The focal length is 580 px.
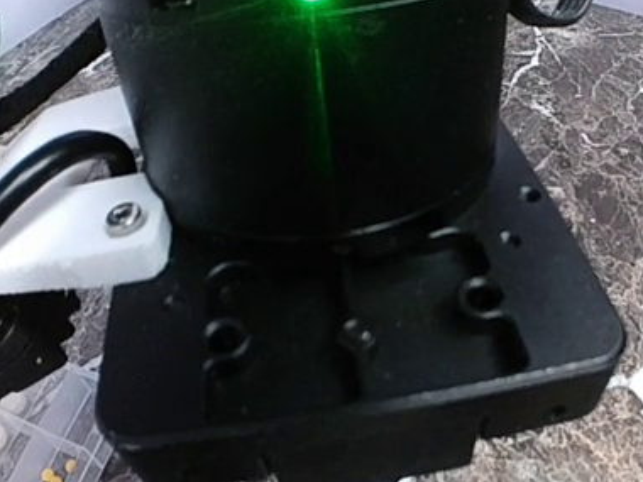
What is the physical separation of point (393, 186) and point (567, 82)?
0.37m

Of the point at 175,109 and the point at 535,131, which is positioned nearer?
the point at 175,109

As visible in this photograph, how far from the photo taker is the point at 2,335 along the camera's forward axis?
3.81 inches

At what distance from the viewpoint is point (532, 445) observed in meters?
0.20

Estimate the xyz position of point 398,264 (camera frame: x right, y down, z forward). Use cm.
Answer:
(1.0, 0.3, 7.6)

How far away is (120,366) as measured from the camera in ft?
0.22

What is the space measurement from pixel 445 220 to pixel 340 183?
1.8cm

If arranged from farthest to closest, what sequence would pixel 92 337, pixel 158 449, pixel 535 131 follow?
pixel 535 131 → pixel 92 337 → pixel 158 449

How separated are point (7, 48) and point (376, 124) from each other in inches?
24.55

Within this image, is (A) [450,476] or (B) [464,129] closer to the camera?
(B) [464,129]

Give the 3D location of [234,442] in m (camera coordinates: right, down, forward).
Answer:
(-0.010, 0.022, 0.061)

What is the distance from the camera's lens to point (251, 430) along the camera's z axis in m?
0.06

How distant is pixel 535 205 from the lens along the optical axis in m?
0.08

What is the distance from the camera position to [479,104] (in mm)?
71

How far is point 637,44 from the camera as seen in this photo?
0.43m

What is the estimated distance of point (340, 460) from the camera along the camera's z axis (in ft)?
0.22

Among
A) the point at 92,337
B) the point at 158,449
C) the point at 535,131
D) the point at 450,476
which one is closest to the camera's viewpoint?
the point at 158,449

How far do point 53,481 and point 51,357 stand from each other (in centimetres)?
13.9

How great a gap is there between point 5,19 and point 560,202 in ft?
1.87

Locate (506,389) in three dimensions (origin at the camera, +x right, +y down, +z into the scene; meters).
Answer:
(0.020, 0.016, 0.061)

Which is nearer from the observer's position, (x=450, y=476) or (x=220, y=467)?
(x=220, y=467)

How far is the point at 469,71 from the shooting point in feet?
0.21

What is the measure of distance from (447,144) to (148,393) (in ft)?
0.15
